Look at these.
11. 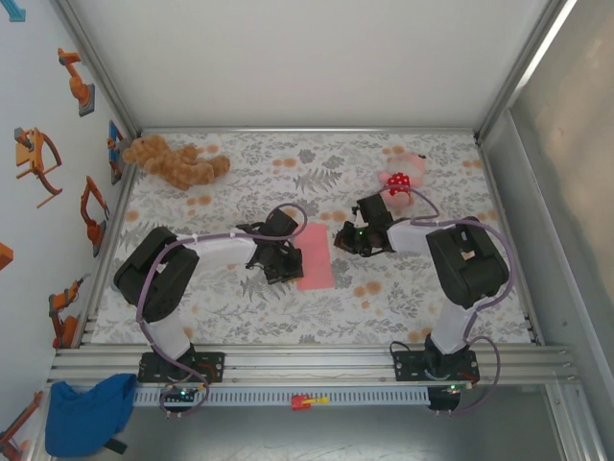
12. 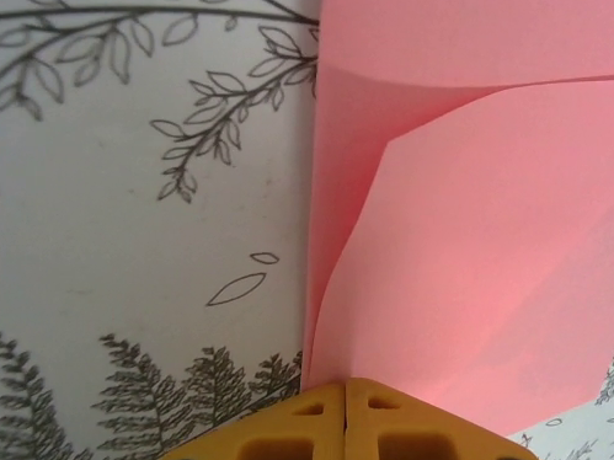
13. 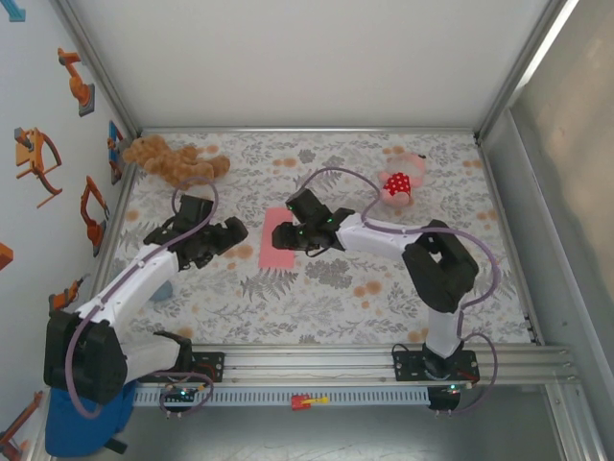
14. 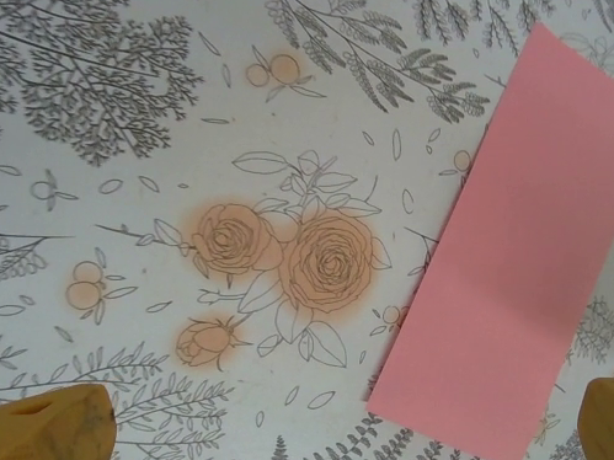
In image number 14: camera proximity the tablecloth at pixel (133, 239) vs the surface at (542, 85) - The tablecloth at pixel (133, 239)
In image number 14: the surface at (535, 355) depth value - 244 millimetres
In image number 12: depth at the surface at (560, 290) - 108 millimetres
